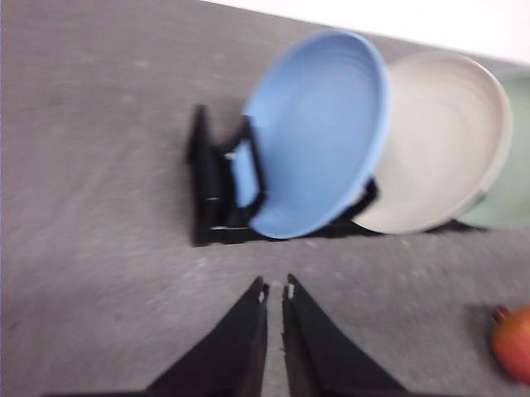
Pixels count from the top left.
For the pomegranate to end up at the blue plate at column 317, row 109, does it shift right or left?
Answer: left
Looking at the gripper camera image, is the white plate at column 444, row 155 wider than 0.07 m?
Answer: yes
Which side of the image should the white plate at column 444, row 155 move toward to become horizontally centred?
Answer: left
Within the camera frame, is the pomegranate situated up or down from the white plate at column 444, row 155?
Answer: down
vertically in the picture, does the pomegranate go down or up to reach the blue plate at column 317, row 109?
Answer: up
